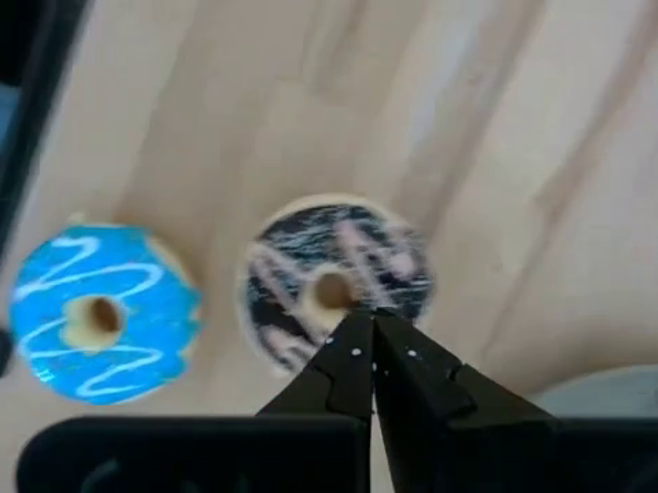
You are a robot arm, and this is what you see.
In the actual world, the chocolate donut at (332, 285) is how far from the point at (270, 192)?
2.2 inches
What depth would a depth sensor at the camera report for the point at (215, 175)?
8.1 inches
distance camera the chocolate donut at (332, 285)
7.2 inches
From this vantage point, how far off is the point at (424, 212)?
8.0 inches
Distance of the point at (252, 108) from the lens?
7.9 inches
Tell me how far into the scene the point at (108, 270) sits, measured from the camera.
7.3 inches
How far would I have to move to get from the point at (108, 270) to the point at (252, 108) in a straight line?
3.7 inches
